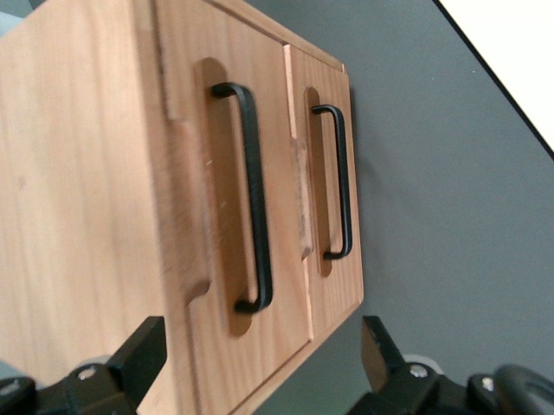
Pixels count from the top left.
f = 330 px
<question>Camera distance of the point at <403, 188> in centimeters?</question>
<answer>44.7</answer>
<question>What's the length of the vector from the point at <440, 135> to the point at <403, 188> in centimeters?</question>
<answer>8.1</answer>
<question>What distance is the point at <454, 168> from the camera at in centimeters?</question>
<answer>40.9</answer>
